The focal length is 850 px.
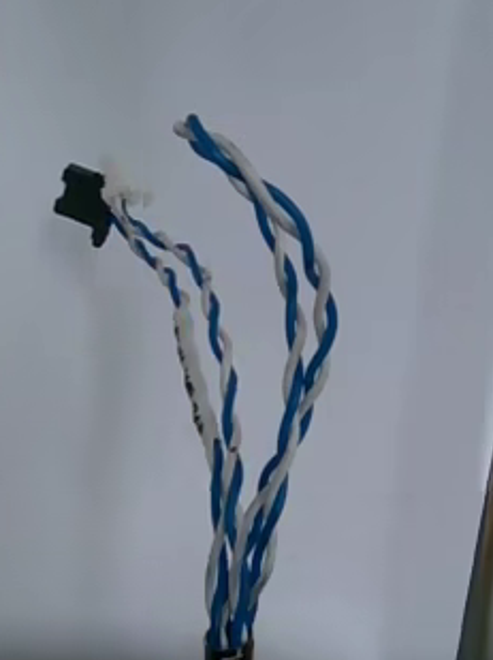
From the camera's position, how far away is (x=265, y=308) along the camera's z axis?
7.44 inches

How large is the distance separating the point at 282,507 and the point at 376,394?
36mm

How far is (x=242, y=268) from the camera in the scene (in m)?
0.186

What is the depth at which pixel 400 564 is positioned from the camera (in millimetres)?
211

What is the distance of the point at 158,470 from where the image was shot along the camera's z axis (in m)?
0.198

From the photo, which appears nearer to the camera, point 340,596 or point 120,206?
point 120,206

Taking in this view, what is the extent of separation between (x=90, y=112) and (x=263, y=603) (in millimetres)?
124

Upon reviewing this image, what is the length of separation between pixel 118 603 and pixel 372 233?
0.110 m

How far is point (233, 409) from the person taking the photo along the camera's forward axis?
0.639 feet

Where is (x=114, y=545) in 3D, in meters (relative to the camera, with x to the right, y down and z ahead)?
(-0.032, 0.053, 0.203)

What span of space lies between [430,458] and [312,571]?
0.134 ft

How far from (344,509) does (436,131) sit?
3.57 inches

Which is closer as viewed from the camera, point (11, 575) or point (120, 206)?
point (120, 206)

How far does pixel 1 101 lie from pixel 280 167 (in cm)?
5.9

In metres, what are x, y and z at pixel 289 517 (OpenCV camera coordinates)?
(0.010, 0.046, 0.204)

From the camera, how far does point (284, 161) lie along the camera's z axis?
0.591 feet

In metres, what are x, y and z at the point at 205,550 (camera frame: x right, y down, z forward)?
(-0.010, 0.054, 0.206)

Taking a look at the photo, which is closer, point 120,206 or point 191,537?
point 120,206

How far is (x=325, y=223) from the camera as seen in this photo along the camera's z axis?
18.5 centimetres

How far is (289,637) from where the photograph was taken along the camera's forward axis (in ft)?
0.703

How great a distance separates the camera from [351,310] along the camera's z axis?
0.191m
